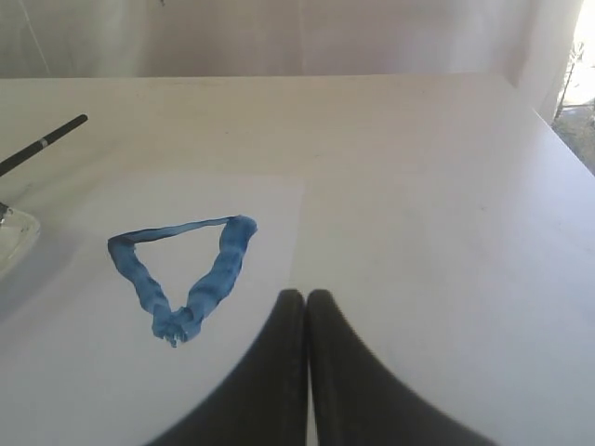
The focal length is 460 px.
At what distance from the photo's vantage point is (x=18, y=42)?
0.81m

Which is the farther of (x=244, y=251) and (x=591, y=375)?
(x=244, y=251)

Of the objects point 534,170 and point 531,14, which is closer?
point 534,170

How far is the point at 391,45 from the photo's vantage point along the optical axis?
76.2cm

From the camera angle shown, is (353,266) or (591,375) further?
(353,266)

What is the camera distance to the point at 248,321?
0.32m

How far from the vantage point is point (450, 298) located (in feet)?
1.08

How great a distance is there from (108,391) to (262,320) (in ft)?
0.34

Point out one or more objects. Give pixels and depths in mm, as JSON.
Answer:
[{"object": "blue triangle", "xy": [181, 269], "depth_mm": 360}, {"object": "paper", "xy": [84, 372], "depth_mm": 287}]

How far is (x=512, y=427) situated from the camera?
0.25m

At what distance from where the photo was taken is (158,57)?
0.80 m

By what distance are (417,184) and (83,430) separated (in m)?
0.34

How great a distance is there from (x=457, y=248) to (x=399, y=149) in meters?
0.17

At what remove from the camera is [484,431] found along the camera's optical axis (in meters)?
0.25

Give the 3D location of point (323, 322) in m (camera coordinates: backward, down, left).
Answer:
(-0.098, 0.026, -0.006)

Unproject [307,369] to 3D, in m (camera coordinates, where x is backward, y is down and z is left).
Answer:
(-0.100, 0.036, -0.002)

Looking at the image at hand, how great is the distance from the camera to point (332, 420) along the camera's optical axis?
0.07 m

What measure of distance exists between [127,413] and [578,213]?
391 millimetres
